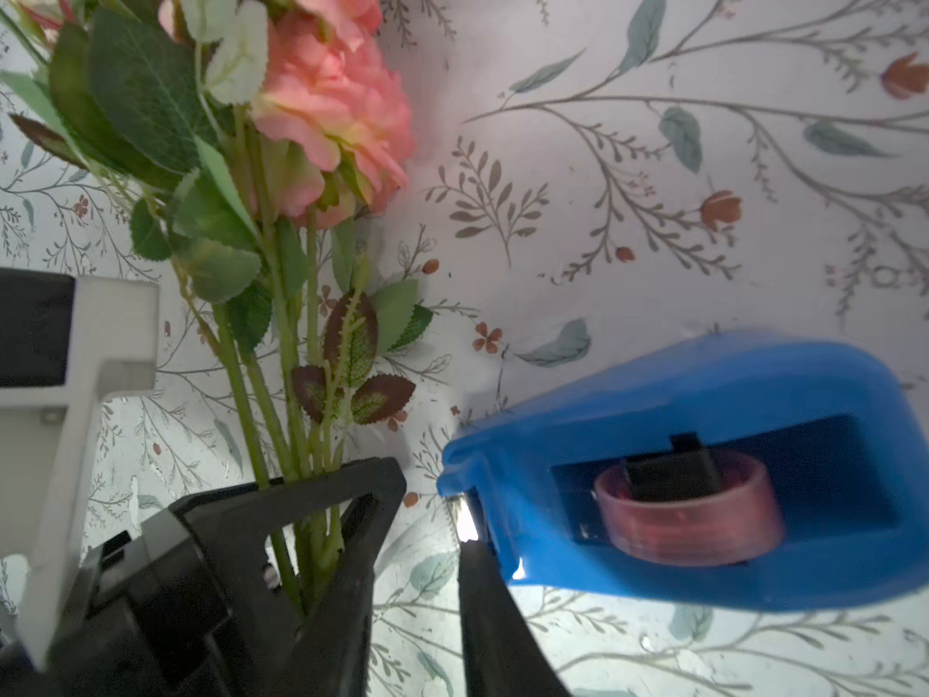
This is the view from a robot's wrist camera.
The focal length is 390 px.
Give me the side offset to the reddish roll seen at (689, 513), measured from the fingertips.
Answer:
Best guess: 6.0 cm to the right.
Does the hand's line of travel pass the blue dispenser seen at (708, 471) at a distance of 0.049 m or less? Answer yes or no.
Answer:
No.
